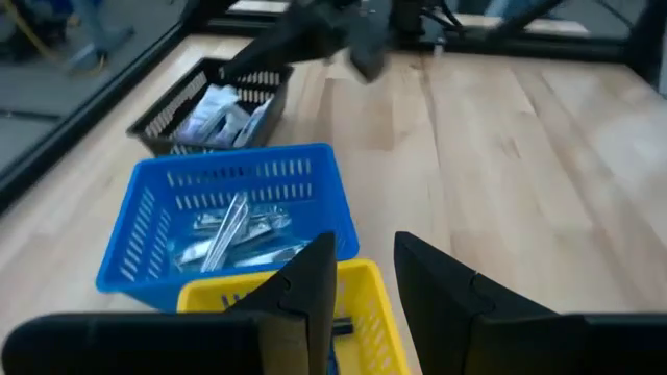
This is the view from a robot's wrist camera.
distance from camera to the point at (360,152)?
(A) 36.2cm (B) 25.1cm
(A) 36.2cm
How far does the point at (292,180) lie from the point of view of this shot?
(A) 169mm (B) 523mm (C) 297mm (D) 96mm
(C) 297mm
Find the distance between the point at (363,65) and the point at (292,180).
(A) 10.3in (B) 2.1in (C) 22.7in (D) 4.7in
(D) 4.7in
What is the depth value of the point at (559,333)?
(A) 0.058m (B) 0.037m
(B) 0.037m
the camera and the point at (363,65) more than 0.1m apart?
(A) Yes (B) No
(A) Yes
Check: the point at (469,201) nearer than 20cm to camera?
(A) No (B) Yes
(A) No
